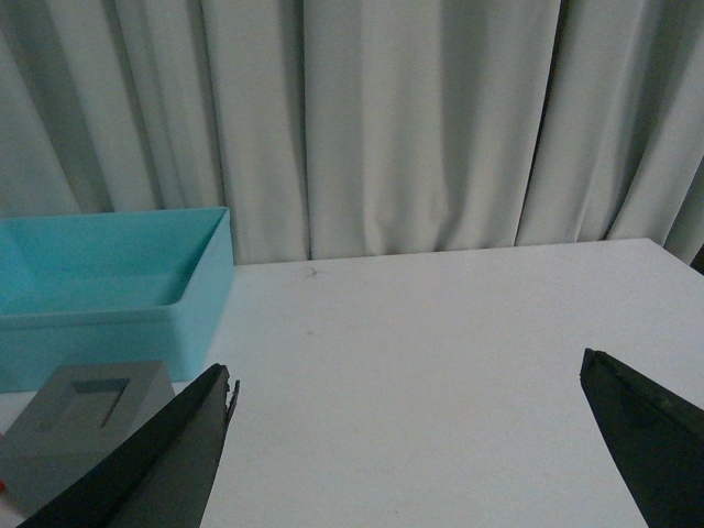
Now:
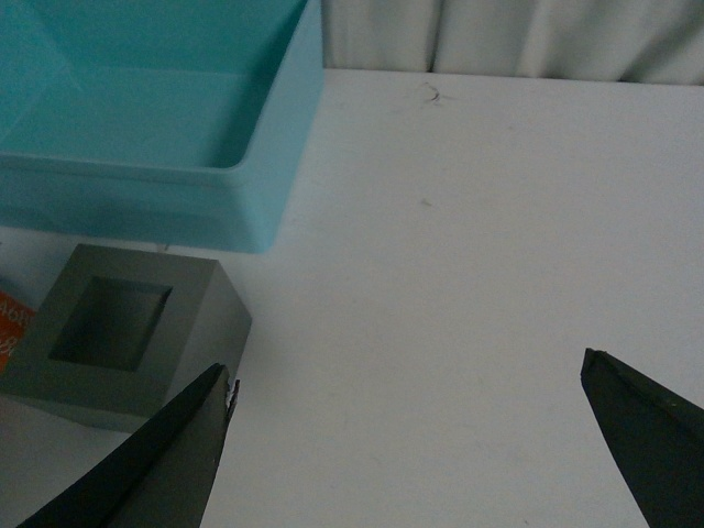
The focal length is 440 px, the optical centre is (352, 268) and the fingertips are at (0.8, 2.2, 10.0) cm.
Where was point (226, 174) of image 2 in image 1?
[168, 308]
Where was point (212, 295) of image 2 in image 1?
[158, 382]
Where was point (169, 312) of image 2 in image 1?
[126, 396]
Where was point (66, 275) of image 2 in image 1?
[49, 384]
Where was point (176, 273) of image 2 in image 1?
[132, 370]
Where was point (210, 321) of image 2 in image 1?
[156, 400]
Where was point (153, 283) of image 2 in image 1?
[115, 377]
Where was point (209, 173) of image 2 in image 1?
[155, 309]
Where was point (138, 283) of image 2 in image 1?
[103, 380]
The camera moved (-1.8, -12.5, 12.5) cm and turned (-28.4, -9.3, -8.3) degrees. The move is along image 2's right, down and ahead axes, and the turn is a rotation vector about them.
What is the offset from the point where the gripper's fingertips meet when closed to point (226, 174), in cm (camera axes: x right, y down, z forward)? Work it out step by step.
Match in image 1: (168, 308)
Lens distortion: small
Corrected for the turn = (168, 308) rotated by (28.4, 9.3, 8.3) degrees = (248, 60)
Parallax in y = 60 − 174 = -114 px
Pixels from centre = 60 − 268 = -208 px
Depth = (focal length × move down − pixels from centre × move ahead) / parallax = (440 × (-12.5) − (-208) × 12.5) / (-114) = (-5500 − (-2600)) / (-114) = -2900 / (-114) = 25.4 cm
Right of the camera = (x − centre x) × depth / focal length = (226 − 352) × 25.4 / 440 = -7.3 cm
Down from the camera = (y − centre y) × depth / focal length = (174 − 268) × 25.4 / 440 = -5.4 cm
Offset = (right, down, depth) − fingertips = (-7.3, -5.4, 25.4) − (0.8, 2.2, 10.0) = (-8.1, -7.6, 15.4) cm
Between the fingers? no
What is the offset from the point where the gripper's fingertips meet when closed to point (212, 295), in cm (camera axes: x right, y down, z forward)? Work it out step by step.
Match in image 1: (158, 382)
Lens distortion: small
Corrected for the turn = (158, 382) rotated by (28.4, 9.3, 8.3) degrees = (240, 136)
Parallax in y = 136 − 295 = -159 px
Pixels from centre = 136 − 268 = -132 px
Depth = (focal length × move down − pixels from centre × move ahead) / parallax = (440 × (-12.5) − (-132) × 12.5) / (-159) = (-5500 − (-1650)) / (-159) = -3850 / (-159) = 24.2 cm
Right of the camera = (x − centre x) × depth / focal length = (212 − 352) × 24.2 / 440 = -7.7 cm
Down from the camera = (y − centre y) × depth / focal length = (295 − 268) × 24.2 / 440 = 1.5 cm
Offset = (right, down, depth) − fingertips = (-7.7, 1.5, 24.2) − (0.8, 2.2, 10.0) = (-8.5, -0.7, 14.2) cm
Between the fingers? no
